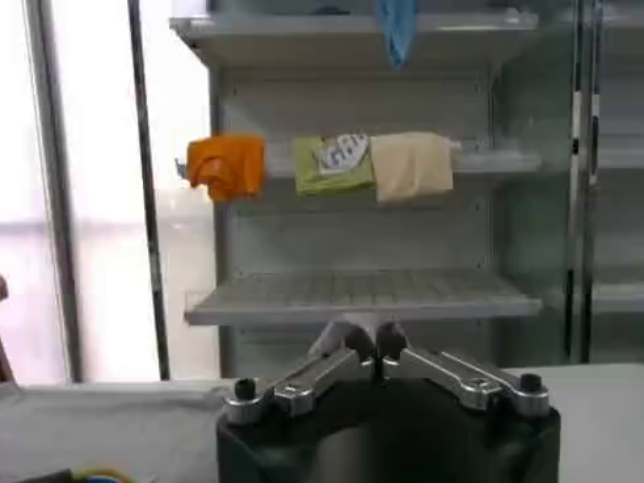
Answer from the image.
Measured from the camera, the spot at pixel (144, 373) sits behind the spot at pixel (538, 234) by 0.71 metres.
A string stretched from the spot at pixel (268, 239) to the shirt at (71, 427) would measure 1.02 metres.
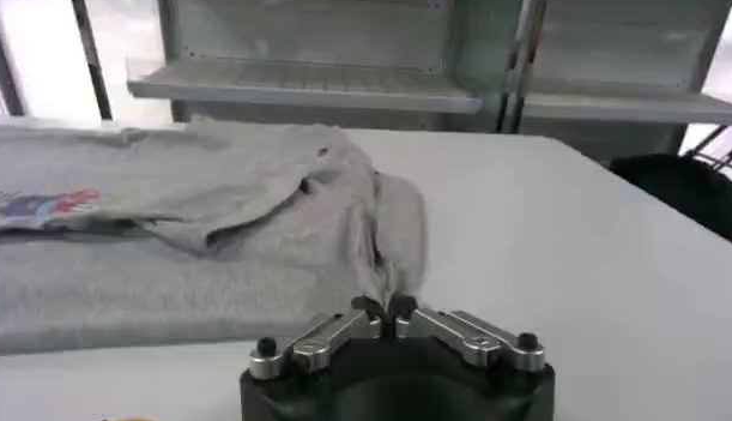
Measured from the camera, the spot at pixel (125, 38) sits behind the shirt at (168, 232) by 1.12 metres.
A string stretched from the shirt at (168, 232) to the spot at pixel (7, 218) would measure 0.11 metres.
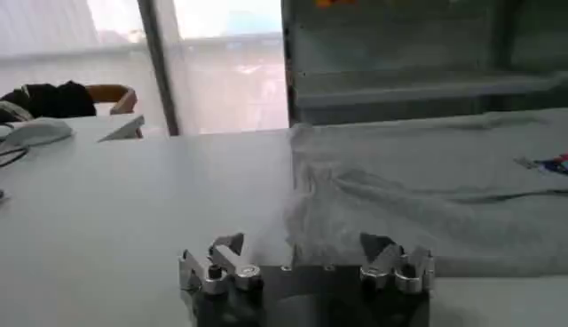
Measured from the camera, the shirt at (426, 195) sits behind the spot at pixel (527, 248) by 0.07 metres.
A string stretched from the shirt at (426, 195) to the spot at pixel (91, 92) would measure 1.72 metres.
